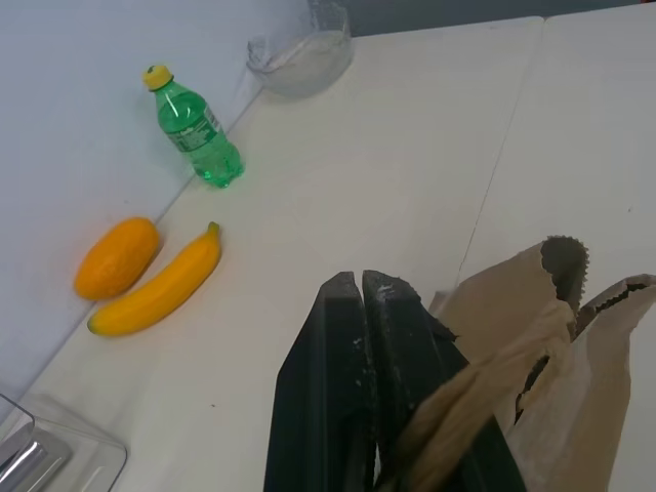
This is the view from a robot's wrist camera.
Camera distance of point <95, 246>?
46.8 centimeters.
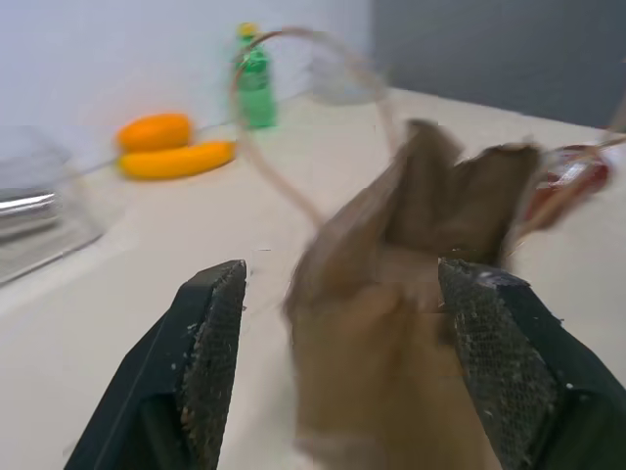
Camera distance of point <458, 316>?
9.4 centimeters.
